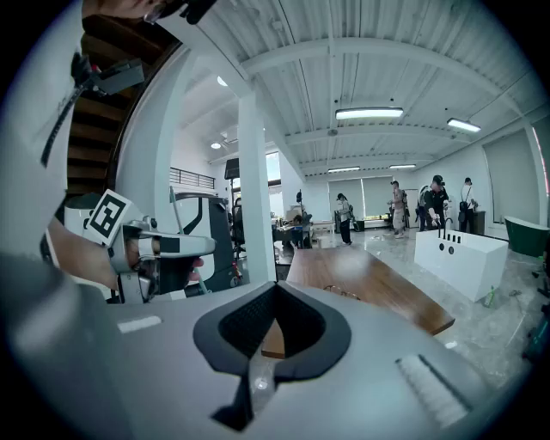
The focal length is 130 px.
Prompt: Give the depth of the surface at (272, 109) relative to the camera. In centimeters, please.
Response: Somewhere near 182.3 centimeters.

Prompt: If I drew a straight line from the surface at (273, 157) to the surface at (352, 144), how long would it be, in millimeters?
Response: 4121 millimeters

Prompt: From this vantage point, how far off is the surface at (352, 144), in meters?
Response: The surface at (352, 144) sits about 3.051 meters away.

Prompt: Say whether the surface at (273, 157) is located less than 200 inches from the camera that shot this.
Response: no

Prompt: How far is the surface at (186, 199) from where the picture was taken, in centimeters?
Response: It's roughly 101.9 centimeters from the lens.

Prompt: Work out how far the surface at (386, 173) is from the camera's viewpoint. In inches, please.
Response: Roughly 161.4 inches.

